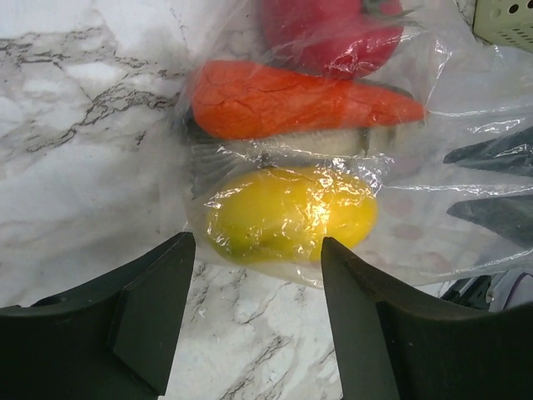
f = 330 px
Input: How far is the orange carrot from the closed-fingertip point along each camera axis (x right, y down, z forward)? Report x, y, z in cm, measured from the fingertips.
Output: (-0.6, -6.9, 0.7)
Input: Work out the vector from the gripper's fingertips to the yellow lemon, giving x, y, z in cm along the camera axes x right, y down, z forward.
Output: (0.8, -1.4, 1.2)
